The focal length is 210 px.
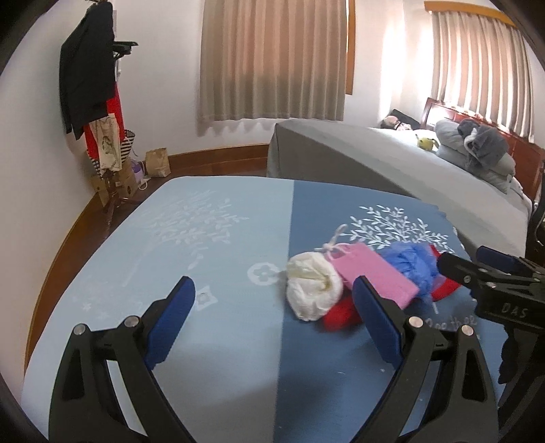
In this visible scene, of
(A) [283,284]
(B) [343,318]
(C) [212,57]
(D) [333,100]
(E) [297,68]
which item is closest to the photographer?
(B) [343,318]

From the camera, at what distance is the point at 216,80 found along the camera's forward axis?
4.776 feet

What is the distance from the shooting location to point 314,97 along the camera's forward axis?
1.859m

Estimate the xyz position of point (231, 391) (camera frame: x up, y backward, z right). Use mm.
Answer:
(-122, -114, -31)

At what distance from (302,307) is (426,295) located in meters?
0.125

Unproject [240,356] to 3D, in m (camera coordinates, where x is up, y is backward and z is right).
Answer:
(-0.104, -0.140, -0.027)

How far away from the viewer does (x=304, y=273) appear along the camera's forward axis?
0.546 feet

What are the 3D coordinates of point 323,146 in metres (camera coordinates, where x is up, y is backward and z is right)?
(0.408, -1.027, 0.253)

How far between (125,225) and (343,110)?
237.2cm

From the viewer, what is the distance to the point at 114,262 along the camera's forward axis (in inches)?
8.15

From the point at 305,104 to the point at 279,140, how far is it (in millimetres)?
740

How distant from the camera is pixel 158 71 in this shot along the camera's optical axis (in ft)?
4.104

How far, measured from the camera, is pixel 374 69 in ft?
6.317

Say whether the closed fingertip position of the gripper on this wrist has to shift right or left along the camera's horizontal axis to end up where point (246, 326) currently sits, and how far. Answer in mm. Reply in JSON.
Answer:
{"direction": "left", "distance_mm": 24}

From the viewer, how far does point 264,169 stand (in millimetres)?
1949

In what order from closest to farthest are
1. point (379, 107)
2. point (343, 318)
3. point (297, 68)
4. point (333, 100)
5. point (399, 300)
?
point (399, 300), point (343, 318), point (297, 68), point (333, 100), point (379, 107)

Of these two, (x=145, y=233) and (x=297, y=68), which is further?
(x=297, y=68)

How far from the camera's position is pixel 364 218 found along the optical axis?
1.007ft

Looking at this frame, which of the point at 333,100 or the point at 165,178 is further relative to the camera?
the point at 333,100

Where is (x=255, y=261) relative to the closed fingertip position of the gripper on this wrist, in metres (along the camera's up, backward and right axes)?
(-0.007, -0.098, -0.021)

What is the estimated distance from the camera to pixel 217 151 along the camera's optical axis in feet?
6.282

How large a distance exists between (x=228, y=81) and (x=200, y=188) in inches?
65.34

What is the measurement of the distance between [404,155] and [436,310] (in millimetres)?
1032

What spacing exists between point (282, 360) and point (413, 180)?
74.7 cm

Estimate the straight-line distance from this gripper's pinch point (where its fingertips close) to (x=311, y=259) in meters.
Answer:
0.048

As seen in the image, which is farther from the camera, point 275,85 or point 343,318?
point 275,85

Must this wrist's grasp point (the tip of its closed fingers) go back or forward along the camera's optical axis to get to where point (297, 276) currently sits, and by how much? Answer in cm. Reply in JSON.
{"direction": "forward", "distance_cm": 4.0}
